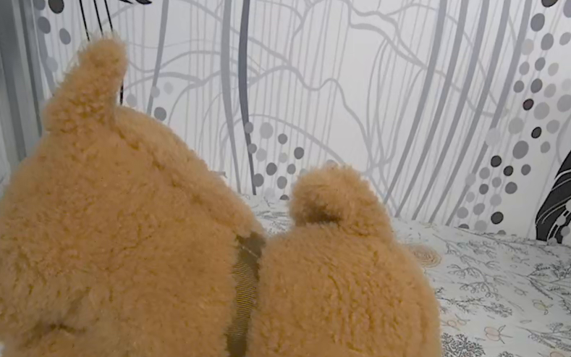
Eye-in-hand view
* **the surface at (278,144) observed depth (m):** 0.50
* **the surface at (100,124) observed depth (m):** 0.24
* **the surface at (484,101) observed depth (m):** 0.47
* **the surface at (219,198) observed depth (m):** 0.25
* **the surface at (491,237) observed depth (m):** 0.49
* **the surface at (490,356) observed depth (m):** 0.34
